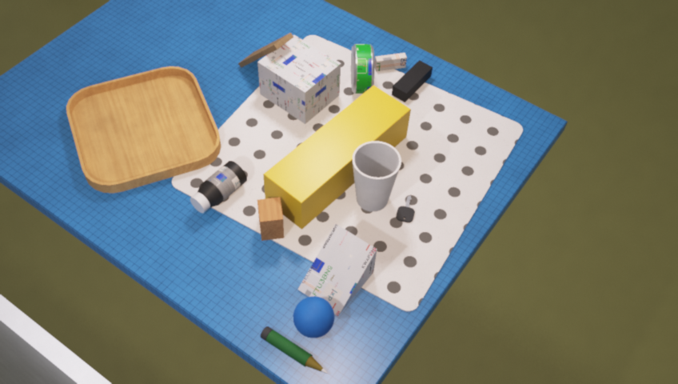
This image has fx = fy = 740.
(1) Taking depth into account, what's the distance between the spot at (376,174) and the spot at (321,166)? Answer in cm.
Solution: 9.6 cm
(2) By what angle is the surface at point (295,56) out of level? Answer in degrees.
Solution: 0 degrees
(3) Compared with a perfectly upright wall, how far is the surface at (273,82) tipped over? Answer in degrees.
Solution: 0 degrees
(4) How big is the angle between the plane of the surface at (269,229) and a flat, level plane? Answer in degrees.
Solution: 90 degrees
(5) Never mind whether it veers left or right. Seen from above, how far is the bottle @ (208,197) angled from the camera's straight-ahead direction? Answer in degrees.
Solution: 37 degrees
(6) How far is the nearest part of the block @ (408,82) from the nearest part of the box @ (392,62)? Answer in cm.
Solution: 2.0 cm
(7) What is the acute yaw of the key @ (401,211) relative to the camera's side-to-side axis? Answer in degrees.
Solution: 75 degrees
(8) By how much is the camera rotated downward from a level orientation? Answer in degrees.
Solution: 53 degrees
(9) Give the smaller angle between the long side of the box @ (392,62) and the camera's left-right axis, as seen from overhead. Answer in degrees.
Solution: 12 degrees
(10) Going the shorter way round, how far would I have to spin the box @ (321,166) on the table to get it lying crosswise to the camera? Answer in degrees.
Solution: 48 degrees
